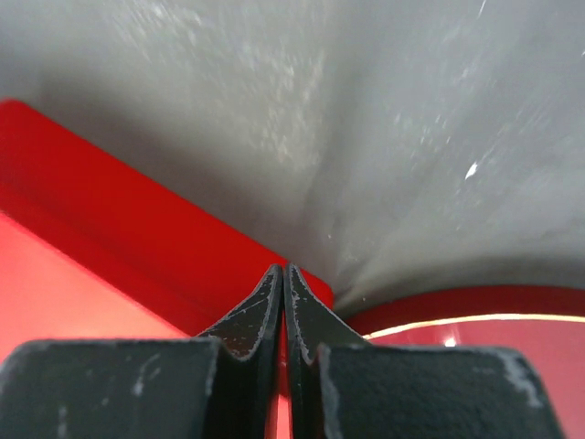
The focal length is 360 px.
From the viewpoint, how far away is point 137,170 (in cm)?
17.8

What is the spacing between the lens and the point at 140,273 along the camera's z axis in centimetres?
13.9

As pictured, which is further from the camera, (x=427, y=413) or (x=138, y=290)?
(x=138, y=290)

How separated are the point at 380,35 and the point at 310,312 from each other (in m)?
0.097

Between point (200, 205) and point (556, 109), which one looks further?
point (200, 205)

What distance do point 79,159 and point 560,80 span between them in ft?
0.640

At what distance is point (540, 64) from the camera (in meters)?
0.119

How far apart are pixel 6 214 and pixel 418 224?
165mm

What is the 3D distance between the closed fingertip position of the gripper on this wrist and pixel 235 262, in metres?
0.031

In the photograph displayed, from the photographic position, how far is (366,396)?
31 mm

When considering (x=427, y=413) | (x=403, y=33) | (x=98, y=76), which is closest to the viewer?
(x=427, y=413)

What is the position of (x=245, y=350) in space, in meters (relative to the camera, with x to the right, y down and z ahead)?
(-0.009, 0.024, 0.067)

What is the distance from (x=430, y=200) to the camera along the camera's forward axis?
0.157 metres

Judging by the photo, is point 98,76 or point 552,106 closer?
point 552,106

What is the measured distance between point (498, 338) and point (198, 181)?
0.582ft

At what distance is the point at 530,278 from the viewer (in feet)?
0.558

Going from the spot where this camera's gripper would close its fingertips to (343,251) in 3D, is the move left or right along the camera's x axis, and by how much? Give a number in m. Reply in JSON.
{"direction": "right", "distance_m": 0.030}

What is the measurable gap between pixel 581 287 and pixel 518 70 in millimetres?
112

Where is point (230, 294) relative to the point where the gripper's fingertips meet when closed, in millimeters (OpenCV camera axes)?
(-23, 11, 5)

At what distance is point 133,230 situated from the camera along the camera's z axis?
15.2 centimetres

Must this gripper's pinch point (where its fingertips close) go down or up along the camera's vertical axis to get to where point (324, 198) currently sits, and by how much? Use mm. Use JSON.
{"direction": "up", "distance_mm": 31}

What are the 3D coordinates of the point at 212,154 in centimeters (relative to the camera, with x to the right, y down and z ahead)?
(-3.7, -3.1, 16.4)

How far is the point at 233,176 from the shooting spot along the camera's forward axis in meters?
0.169

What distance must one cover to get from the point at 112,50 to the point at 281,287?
11.8cm

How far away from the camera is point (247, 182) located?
6.68 inches

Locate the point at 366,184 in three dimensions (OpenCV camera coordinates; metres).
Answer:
(0.033, -0.017, 0.158)

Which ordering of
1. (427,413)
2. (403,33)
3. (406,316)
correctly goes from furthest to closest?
(406,316)
(403,33)
(427,413)
